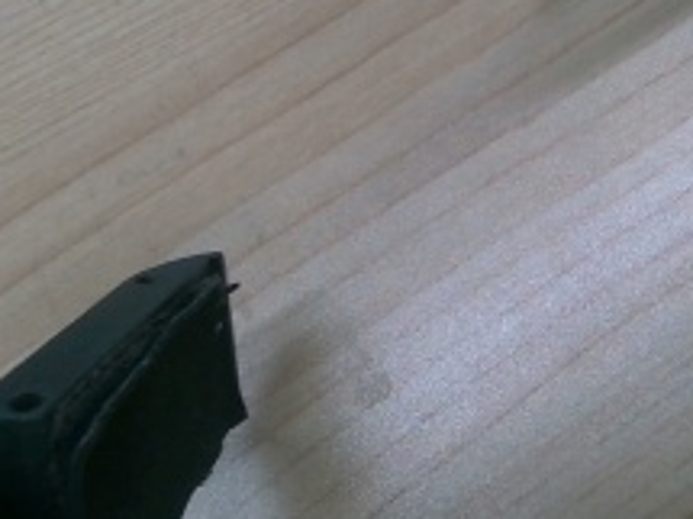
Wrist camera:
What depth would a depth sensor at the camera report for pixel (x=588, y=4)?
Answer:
11.7 cm
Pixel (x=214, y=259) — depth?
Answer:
9.0 cm
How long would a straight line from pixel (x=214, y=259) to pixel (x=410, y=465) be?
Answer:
4.1 cm
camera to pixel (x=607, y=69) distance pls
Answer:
11.2 cm
